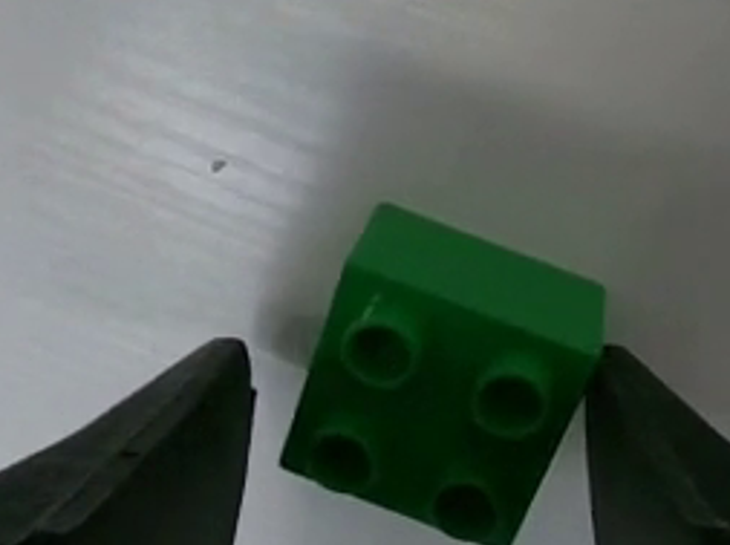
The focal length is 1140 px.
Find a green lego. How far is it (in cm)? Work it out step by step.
Location: (463, 347)
Edges: (392, 509), (497, 247)
Span in pixels = √((497 - 392)² + (509 - 247)²) = 282 px
Real span ≈ 3.5 cm
Distance from the camera = focal length × real span / span in pixels = 1140 × 3.5 / 282 = 14.1 cm
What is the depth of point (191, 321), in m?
0.16
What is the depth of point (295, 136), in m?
0.14
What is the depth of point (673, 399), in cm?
12.0
